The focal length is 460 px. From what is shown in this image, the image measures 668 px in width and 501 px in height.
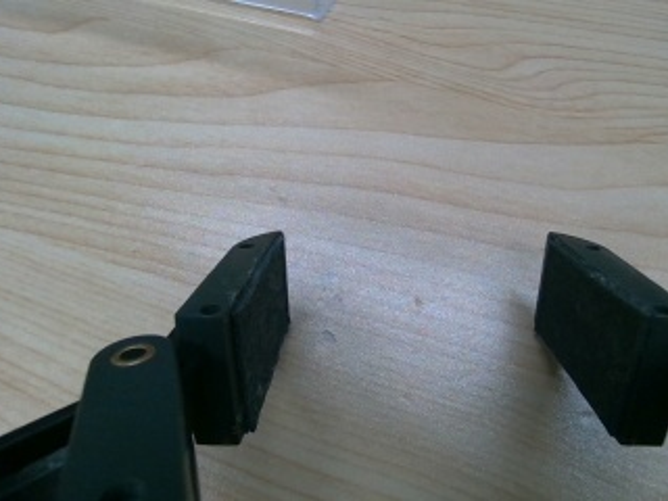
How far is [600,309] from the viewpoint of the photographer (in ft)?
0.236

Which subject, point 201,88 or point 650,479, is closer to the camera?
point 650,479

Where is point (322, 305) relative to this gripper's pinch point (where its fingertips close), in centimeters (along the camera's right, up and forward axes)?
(-2.2, -0.8, 0.7)

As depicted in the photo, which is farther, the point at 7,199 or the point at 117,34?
the point at 117,34

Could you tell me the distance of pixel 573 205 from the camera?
125mm

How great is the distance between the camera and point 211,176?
139mm

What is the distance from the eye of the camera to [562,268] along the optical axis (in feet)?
0.275

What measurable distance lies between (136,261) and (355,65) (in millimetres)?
95

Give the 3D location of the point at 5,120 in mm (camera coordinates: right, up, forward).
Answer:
(-105, 42, 155)

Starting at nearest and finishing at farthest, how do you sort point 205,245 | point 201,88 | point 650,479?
point 650,479 < point 205,245 < point 201,88

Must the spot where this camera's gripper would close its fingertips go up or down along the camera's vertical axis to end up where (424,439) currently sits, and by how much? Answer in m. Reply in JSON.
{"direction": "down", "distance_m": 0.036}

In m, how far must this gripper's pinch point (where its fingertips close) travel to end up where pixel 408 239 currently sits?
0.017

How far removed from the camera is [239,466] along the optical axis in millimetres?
102

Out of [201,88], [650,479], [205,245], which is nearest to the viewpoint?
[650,479]

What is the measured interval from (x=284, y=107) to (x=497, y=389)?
0.107m

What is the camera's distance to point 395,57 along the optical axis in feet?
0.517

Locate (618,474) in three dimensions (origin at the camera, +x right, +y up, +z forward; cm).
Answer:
(6.3, -5.0, 9.4)

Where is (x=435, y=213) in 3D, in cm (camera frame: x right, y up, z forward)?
(2.9, 1.0, 12.8)

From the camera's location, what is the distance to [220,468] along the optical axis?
0.102 meters

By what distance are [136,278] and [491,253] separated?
9.5 centimetres

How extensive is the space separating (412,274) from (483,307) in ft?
0.067

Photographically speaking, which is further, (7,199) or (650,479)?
(7,199)

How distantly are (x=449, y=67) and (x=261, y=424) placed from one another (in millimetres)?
127

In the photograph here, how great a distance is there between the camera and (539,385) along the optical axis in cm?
10.4

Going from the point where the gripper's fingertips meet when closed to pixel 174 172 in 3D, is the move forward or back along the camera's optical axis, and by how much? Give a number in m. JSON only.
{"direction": "forward", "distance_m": 0.030}

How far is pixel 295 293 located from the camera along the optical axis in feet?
0.394

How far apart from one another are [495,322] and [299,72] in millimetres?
106
